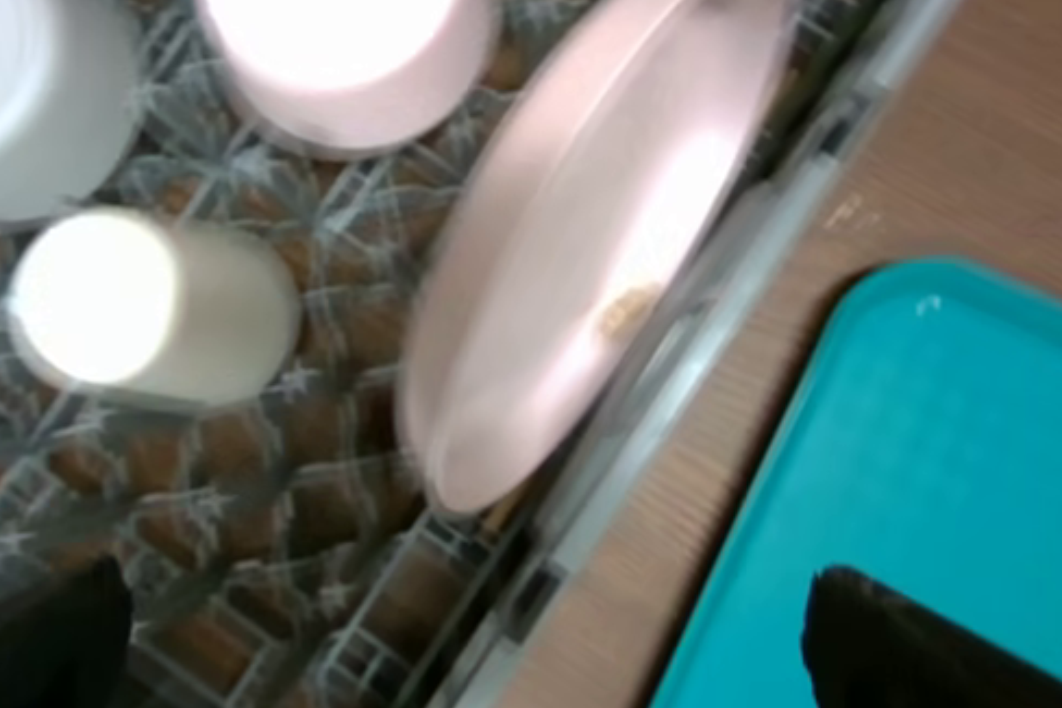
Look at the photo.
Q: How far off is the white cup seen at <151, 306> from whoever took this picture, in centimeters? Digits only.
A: 22.0
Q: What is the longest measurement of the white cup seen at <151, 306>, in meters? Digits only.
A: 0.103
